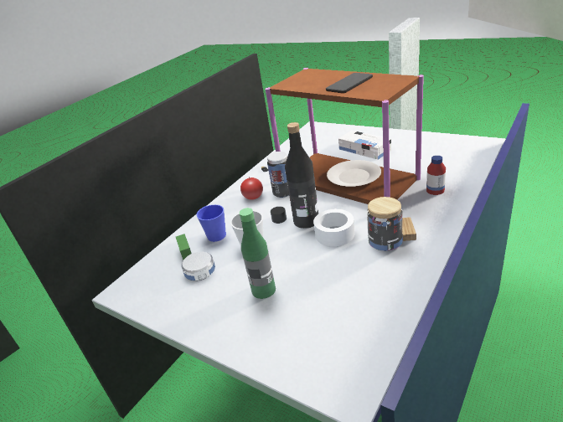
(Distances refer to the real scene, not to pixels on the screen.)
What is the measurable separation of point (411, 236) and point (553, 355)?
903 mm

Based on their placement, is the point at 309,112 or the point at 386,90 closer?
the point at 386,90

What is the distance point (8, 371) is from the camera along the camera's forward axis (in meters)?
1.894

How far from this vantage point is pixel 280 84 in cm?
134.8

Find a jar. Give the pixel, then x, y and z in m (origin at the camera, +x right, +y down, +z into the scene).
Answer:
[384, 223], at (0.250, 0.031, 1.080)

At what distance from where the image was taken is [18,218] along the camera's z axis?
1156mm

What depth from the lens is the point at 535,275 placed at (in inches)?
76.51

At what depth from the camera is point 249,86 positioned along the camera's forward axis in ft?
6.187

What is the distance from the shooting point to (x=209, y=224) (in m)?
1.229

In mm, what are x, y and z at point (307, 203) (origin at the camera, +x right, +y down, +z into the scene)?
(72, -20, 1221)

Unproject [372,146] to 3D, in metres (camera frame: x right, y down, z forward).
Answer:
(0.312, -0.223, 1.531)

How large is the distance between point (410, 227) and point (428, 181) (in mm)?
208

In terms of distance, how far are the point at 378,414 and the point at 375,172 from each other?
31.49 inches

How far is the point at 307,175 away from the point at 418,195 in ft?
1.201

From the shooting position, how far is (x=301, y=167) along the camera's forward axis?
3.813 ft

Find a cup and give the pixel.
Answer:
(213, 225)

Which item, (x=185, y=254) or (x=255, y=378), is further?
(x=185, y=254)

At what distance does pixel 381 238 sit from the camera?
110.7 centimetres

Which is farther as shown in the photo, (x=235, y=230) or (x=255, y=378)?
(x=235, y=230)

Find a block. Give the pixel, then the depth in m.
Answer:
(408, 230), 1.156 m
